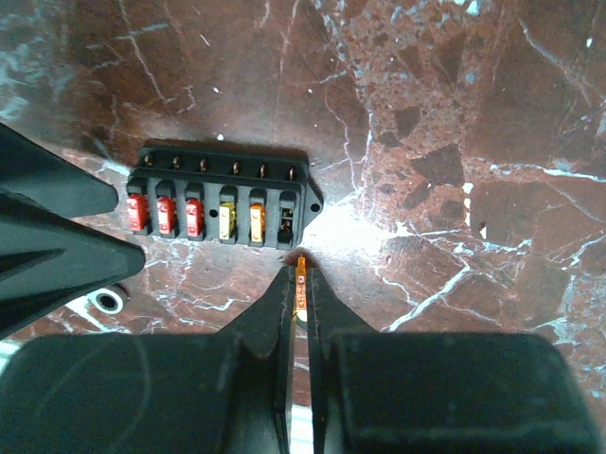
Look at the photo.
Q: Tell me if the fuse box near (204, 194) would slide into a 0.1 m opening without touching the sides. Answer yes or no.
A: yes
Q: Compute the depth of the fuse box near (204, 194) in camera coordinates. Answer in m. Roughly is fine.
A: ~0.19 m
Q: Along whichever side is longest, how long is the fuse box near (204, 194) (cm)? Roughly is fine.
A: ~10 cm
